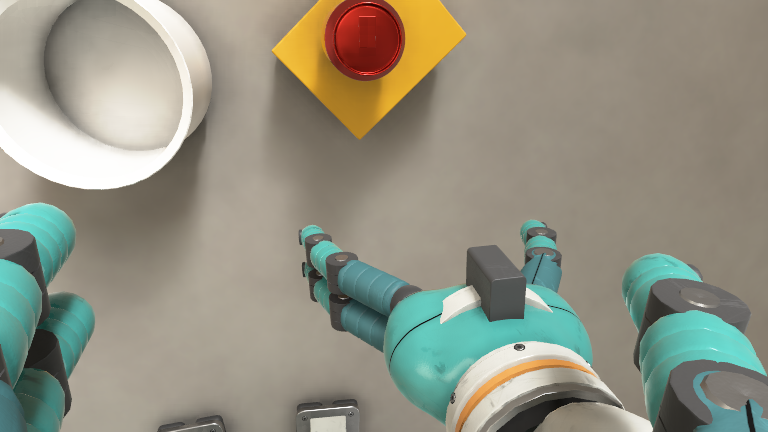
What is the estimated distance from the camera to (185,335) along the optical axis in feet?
2.373

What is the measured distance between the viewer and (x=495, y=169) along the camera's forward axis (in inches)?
27.91

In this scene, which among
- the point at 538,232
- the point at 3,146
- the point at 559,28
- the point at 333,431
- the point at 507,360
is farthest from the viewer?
the point at 333,431

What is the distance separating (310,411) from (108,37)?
1.871ft

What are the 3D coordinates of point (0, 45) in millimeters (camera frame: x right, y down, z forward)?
(-355, -158, 474)

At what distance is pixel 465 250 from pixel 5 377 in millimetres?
698

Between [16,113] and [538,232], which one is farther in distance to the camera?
[16,113]

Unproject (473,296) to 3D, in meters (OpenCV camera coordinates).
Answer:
(0.037, 0.033, 0.210)

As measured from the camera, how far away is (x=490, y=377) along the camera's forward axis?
0.575ft

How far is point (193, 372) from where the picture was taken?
0.746 metres

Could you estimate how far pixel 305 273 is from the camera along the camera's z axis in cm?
32.8

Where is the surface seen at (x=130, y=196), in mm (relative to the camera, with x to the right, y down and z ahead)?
(-319, -25, 644)

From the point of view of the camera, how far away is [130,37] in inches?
22.76

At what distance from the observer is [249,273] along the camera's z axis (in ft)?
2.315

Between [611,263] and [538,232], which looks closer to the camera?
[538,232]

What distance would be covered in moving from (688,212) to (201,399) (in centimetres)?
79.0

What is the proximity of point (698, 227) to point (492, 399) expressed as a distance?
30.66 inches

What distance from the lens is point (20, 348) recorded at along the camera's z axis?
0.078m

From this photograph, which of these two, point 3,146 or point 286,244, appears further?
point 286,244

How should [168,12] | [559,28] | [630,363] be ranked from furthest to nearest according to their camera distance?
[630,363] > [559,28] > [168,12]

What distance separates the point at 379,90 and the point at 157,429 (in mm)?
609

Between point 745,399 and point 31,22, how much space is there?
2.070ft

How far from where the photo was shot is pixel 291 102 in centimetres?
63.5
